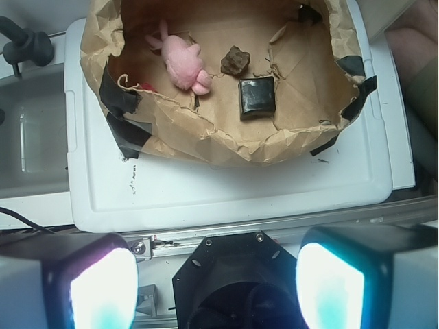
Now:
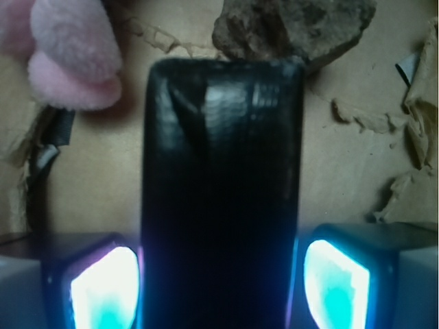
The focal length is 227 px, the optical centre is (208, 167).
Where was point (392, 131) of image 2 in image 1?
[270, 74]
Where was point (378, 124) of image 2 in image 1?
[266, 73]
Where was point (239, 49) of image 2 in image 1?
[228, 71]
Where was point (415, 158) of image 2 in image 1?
[279, 77]
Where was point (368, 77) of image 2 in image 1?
[259, 64]
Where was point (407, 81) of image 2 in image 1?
[269, 60]
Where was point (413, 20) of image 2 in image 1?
[267, 43]
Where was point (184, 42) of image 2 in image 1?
[215, 74]
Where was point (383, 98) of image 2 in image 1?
[265, 67]
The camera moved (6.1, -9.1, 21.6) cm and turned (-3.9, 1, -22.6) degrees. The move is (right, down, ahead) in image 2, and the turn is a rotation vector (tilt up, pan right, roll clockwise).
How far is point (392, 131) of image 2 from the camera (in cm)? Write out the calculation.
Same point in image 1: (270, 74)
Lens distortion: too large to triangulate
Estimated depth ~ 6.8 cm
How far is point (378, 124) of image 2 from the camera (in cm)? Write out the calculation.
Same point in image 1: (266, 73)
Lens distortion: too large to triangulate
Estimated depth ~ 6.8 cm
